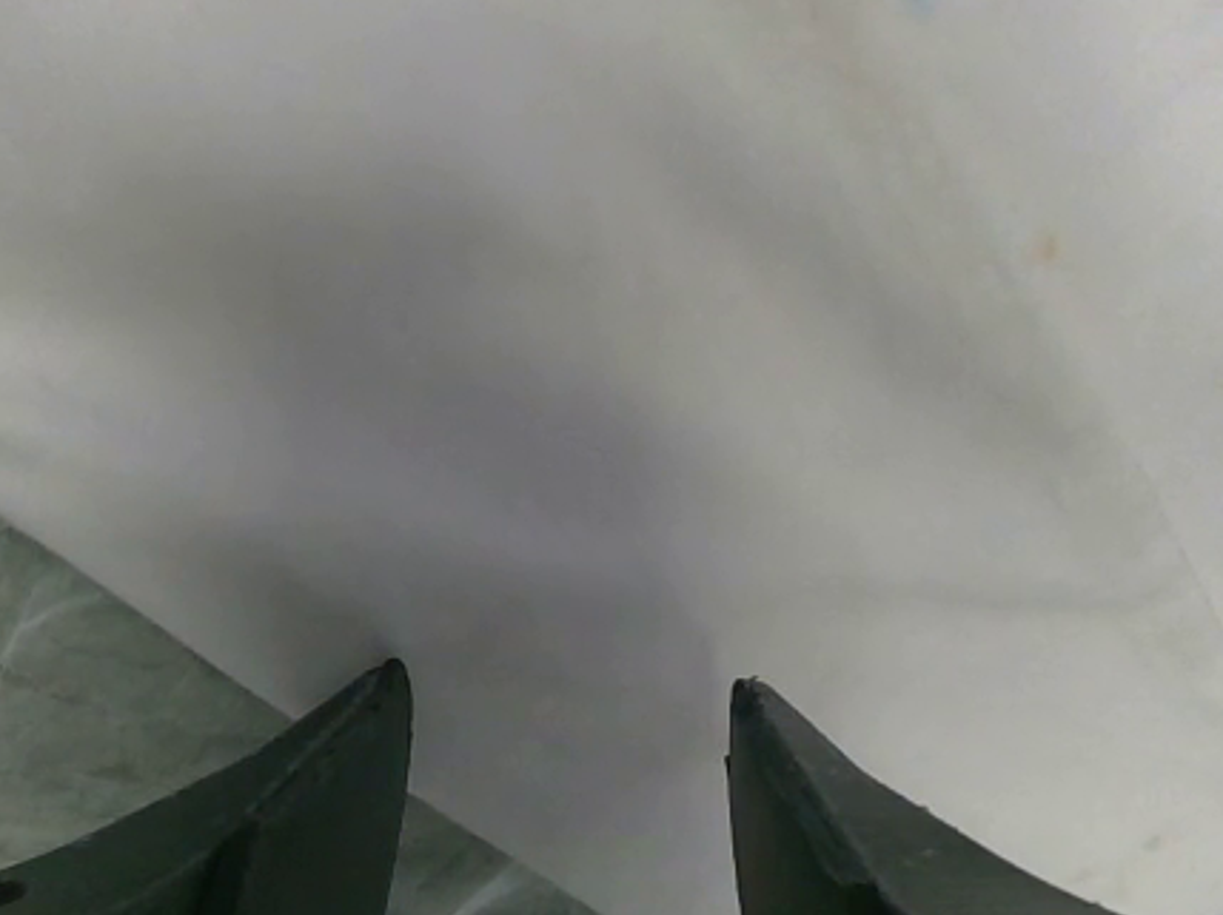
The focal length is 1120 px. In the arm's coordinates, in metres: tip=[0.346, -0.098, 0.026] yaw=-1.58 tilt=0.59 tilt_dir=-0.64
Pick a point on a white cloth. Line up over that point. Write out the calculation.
White cloth: pixel (953, 306)
Going straight down, the gripper lands at: (533, 651)
Offset right in the picture: about 0.064 m
Offset up in the picture: about 0.046 m
Picture right, in the arm's axes = (cos(yaw), sin(yaw)) = (cos(-1.58), sin(-1.58)) = (-0.009, -1.000)
Picture up, in the arm's axes = (-sin(yaw), cos(yaw)) = (1.000, -0.009)
Move = offset right * picture right + offset up * picture up = 0.064 * (-0.009, -1.000) + 0.046 * (1.000, -0.009) = (0.045, -0.064) m
Target = tip + move = (0.346, -0.098) + (0.045, -0.064) = (0.391, -0.162) m
Length of the move = sqrt(0.045^2 + (-0.064)^2) = 0.078 m
Lined up before moving (within 0.02 m)? 0.078 >= 0.02, so no
